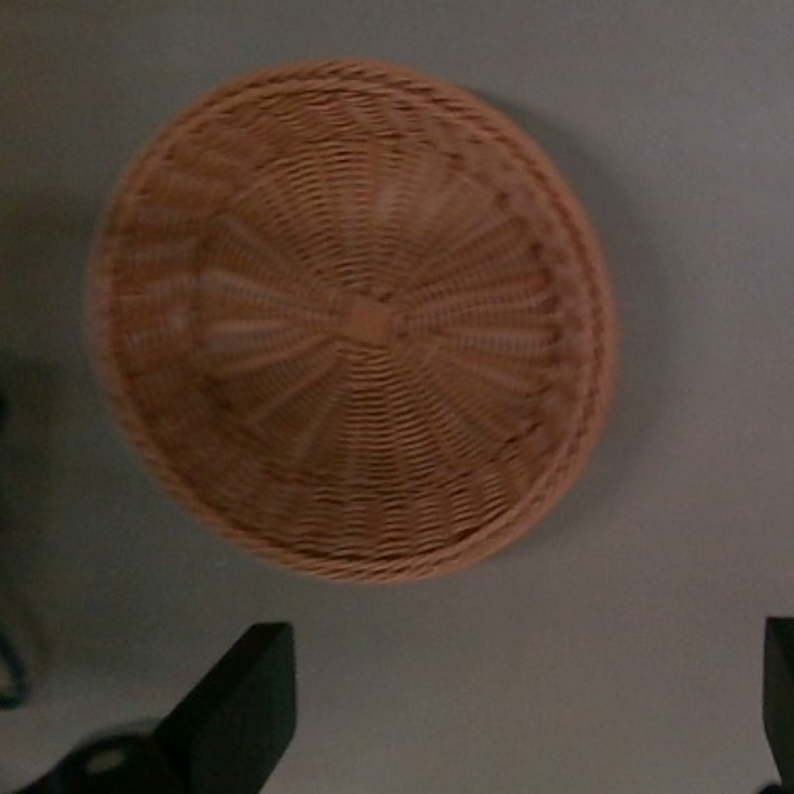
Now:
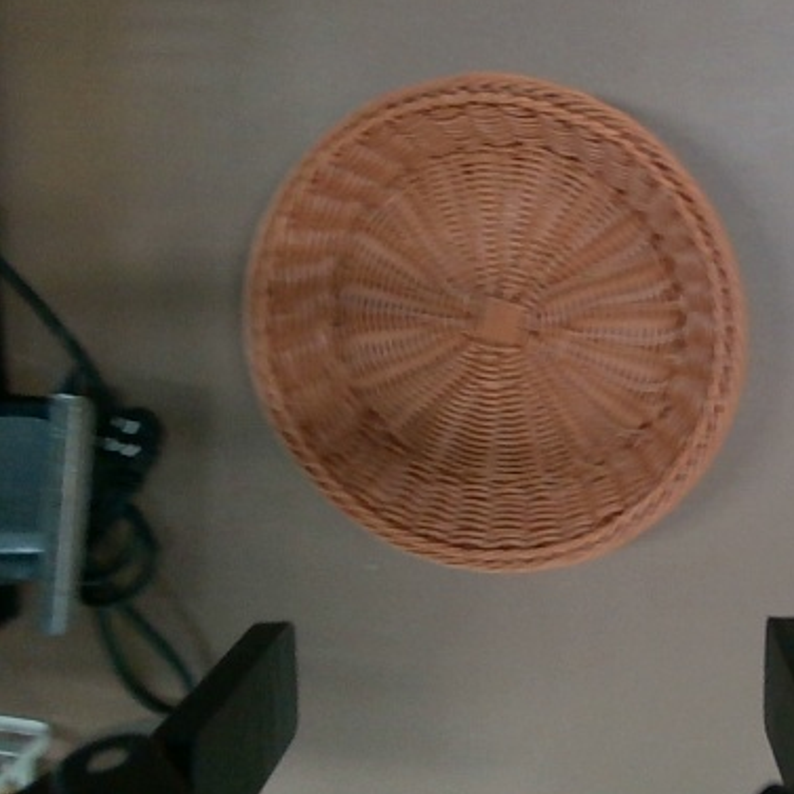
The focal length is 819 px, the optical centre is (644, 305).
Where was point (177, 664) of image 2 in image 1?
[5, 651]
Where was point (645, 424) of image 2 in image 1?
[512, 438]
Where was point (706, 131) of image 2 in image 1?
[598, 139]
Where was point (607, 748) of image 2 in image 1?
[456, 765]
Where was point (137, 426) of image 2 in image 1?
out of view
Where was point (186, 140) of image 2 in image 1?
[45, 99]
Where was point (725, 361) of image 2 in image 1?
[591, 383]
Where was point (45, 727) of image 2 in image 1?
out of view
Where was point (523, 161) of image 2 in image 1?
[402, 154]
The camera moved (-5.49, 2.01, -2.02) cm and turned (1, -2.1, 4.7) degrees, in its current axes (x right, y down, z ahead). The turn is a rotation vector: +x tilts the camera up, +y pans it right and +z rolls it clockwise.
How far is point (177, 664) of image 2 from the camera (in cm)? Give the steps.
In image 1: (5, 651)
Lens distortion: small
Corrected for the turn = (5, 651) rotated by (-1, 2.1, -4.7) degrees = (77, 708)
Parallax in x = 77 − 177 = -100 px
Pixels from centre = 77 − 644 = -567 px
Depth = (focal length × move right − pixels from centre × move ahead) / parallax = (819 × (-5.49) − (-567) × (-2.02)) / (-100) = (-4496.31 − 1145.34) / (-100) = -5641.65 / (-100) = 56.4 cm
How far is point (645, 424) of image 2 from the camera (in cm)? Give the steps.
In image 1: (512, 438)
Lens distortion: small
Corrected for the turn = (512, 438) rotated by (-1, 2.1, -4.7) degrees = (554, 461)
Parallax in x = 554 − 645 = -91 px
Pixels from centre = 554 − 644 = -90 px
Depth = (focal length × move right − pixels from centre × move ahead) / parallax = (819 × (-5.49) − (-90) × (-2.02)) / (-91) = (-4496.31 − 181.8) / (-91) = -4678.11 / (-91) = 51.4 cm
